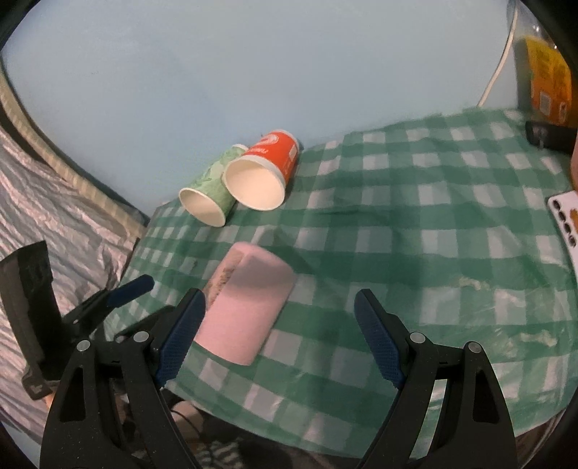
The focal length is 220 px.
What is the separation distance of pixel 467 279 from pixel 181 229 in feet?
1.492

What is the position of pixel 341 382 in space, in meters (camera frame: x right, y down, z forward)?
(0.048, 0.117, 0.144)

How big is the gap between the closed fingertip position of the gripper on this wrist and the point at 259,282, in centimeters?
5.2

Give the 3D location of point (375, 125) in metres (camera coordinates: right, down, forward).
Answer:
(0.146, -0.169, 0.293)

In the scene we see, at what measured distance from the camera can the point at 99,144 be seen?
1.341ft

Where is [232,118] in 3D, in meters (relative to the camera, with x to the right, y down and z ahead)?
(-0.080, -0.197, 0.334)

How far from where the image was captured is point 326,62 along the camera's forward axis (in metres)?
0.228

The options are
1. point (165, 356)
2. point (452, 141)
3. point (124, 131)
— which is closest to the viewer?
point (165, 356)

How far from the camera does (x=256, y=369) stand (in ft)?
0.611

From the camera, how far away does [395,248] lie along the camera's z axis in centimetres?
18.4

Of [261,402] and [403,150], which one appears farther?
[403,150]

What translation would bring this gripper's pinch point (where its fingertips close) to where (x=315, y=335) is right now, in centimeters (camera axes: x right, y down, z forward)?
(2.9, 5.2, 5.0)

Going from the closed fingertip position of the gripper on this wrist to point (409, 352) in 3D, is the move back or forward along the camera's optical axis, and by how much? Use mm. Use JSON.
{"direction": "back", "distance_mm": 64}

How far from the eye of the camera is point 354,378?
140 millimetres

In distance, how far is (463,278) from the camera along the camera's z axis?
0.439 ft

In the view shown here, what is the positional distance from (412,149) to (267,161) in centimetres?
18.6

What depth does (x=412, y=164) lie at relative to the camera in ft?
0.727

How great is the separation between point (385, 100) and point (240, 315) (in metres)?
0.328

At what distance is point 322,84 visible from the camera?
26.0 cm

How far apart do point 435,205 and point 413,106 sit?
17.8 centimetres

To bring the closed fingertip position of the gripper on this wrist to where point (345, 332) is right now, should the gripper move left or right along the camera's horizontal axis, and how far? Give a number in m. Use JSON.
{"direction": "right", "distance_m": 0.053}

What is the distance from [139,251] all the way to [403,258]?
1.839 feet

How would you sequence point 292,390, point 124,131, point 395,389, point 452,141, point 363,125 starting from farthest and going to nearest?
point 124,131, point 363,125, point 452,141, point 292,390, point 395,389

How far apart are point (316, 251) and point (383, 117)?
0.764ft

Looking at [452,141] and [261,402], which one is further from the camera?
[452,141]

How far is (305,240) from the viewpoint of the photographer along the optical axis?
24.6cm

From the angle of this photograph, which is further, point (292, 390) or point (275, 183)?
point (275, 183)
